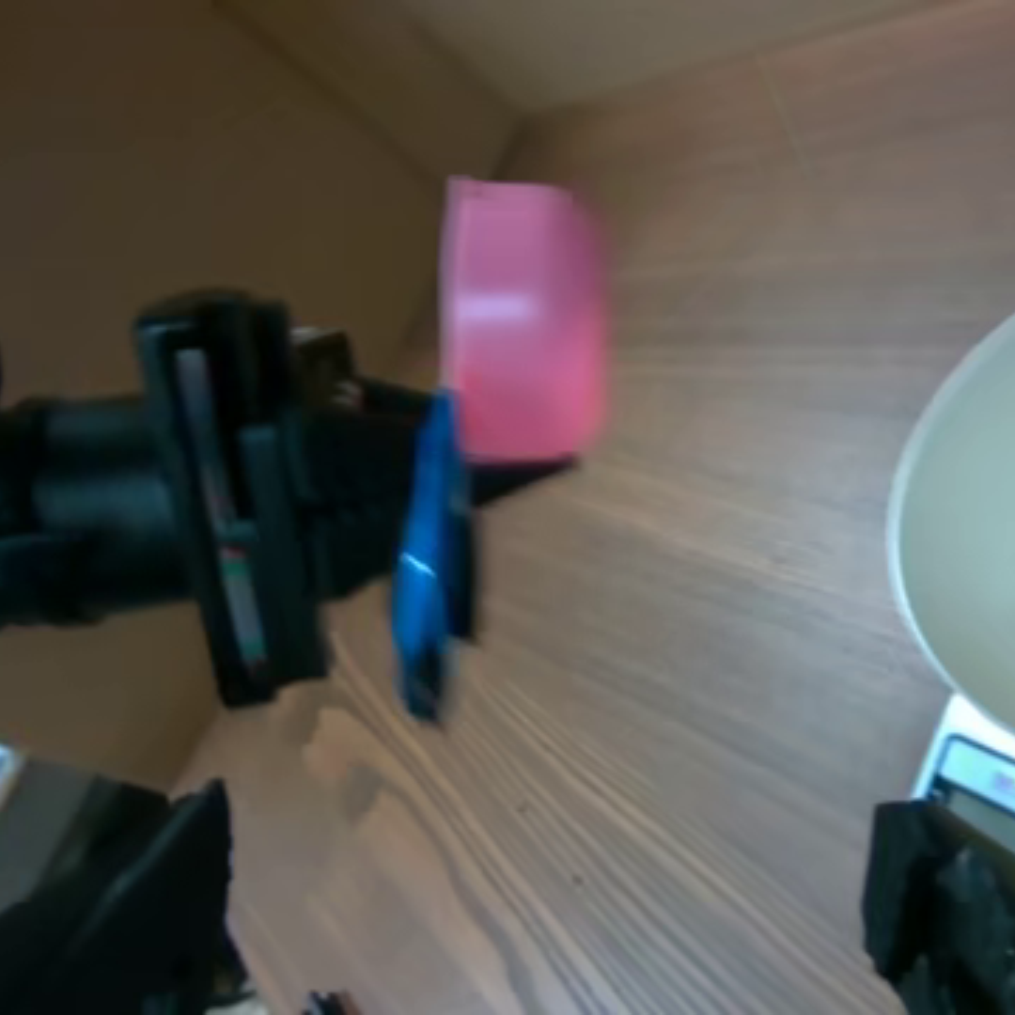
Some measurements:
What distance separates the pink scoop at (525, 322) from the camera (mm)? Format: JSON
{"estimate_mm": 211}
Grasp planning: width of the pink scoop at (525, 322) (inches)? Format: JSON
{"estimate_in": 1.5}
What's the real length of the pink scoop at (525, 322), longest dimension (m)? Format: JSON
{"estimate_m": 0.067}
